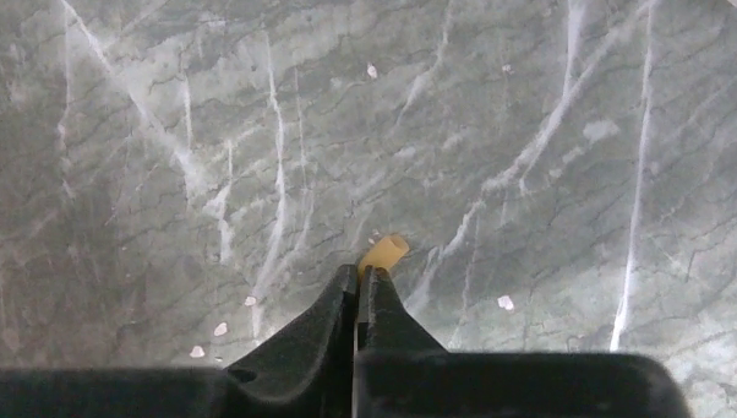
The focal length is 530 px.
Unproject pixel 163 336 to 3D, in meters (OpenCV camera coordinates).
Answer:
(-0.062, 0.038, 0.161)

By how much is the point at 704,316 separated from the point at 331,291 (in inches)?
4.37

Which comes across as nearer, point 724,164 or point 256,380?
point 256,380

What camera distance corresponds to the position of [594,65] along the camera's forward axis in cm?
13.6

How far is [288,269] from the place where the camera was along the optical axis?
15.3 centimetres

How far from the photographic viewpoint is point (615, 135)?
0.458 feet

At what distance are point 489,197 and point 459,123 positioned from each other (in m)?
0.022

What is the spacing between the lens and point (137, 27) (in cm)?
13.9

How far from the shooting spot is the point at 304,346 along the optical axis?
3.49 inches

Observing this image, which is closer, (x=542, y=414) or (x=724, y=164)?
(x=542, y=414)

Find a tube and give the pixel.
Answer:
(382,253)

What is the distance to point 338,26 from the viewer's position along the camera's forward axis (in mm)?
137

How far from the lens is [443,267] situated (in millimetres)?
151

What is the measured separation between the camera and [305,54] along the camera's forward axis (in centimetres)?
13.9

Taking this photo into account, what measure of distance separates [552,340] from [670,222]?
0.154 feet

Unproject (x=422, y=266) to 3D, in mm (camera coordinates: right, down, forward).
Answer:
(16, 16, 151)

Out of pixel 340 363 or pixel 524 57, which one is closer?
pixel 340 363

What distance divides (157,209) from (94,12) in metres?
0.053
